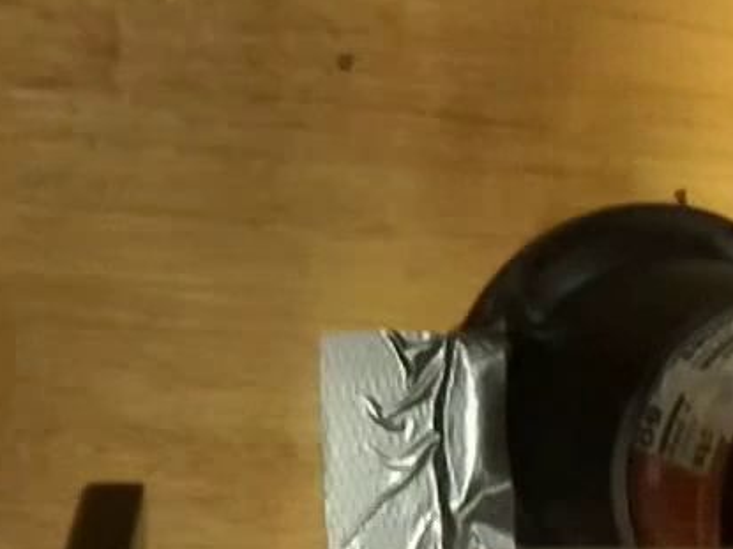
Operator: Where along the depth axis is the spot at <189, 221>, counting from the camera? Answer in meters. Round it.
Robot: 0.30 meters
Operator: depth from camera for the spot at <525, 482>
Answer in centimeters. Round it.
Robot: 31 centimeters
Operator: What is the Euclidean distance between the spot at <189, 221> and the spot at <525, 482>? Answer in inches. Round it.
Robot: 4 inches
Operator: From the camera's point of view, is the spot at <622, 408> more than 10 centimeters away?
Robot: yes
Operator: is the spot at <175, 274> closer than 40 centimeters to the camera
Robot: yes
